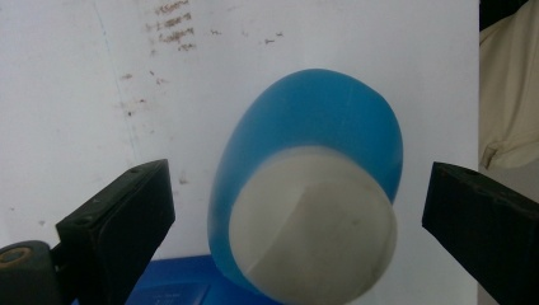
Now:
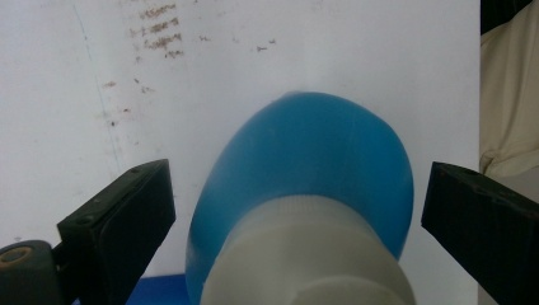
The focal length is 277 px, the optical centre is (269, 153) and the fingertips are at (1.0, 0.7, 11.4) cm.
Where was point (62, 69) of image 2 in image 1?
[83, 62]
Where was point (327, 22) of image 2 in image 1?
[332, 15]
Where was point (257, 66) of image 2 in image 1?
[265, 58]
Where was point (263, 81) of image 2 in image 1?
[271, 72]
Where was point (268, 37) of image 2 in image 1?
[276, 30]
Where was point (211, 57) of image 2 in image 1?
[222, 50]
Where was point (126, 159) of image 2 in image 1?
[142, 147]
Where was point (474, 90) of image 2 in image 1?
[474, 78]
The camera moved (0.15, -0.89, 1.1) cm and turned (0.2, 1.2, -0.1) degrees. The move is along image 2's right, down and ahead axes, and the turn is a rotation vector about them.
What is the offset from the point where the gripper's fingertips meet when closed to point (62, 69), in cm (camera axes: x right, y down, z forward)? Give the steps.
Match in image 1: (83, 62)
Lens distortion: small
Without the rotation = (83, 62) rotated by (-0.2, -1.2, 0.1) degrees = (75, 61)
Disparity in x = 75 − 62 = 13 px
Pixels from centre = 75 − 269 = -194 px
Depth = (focal length × move right − pixels from centre × move ahead) ÷ disparity = (277 × 0.15 − (-194) × 1.1) ÷ 13 = (41.55 − (-213.4)) ÷ 13 = 254.95 ÷ 13 = 19.6 cm
Right of the camera ≈ -14.8 cm
Down from the camera ≈ -6.0 cm
Offset = (right, down, depth) − fingertips = (-14.8, -6.0, 19.6) − (1.0, 0.7, 11.4) = (-15.8, -6.7, 8.2) cm
Is that point where the fingertips would close? no
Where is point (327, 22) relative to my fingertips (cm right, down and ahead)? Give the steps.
Match in image 1: (332, 15)
Lens distortion: small
Without the rotation = (332, 15) rotated by (-0.2, -1.2, 0.1) degrees = (326, 17)
Disparity in y = 17 − 22 = -5 px, too small to triangulate
Depth ≈ 19.4 cm
Right of the camera = (x − centre x) × depth ÷ focal length = (327 − 269) × 19.4 ÷ 277 = 4.1 cm
Down from the camera = (y − centre y) × depth ÷ focal length = (22 − 153) × 19.4 ÷ 277 = -9.2 cm
Offset = (right, down, depth) − fingertips = (4.1, -9.2, 19.4) − (1.0, 0.7, 11.4) = (3.1, -9.9, 8.0) cm
Is that point where the fingertips would close? no
